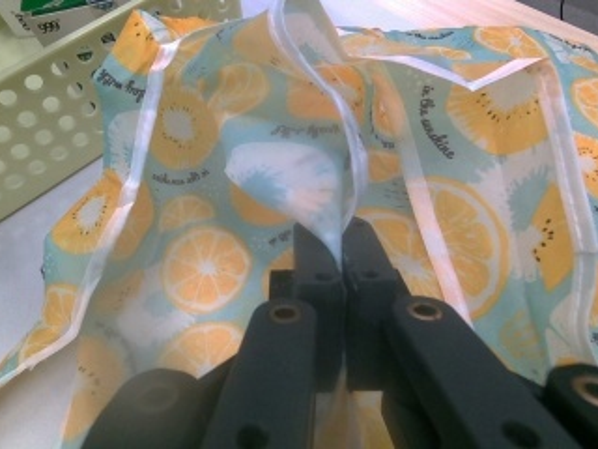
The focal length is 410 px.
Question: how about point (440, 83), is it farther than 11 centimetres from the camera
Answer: Yes

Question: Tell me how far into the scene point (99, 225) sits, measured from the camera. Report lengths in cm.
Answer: Approx. 18.6 centimetres

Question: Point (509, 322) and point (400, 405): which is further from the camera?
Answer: Point (509, 322)

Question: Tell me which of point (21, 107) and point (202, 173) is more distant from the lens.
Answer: Point (21, 107)

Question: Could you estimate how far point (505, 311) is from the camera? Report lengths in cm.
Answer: Approx. 16.7 centimetres

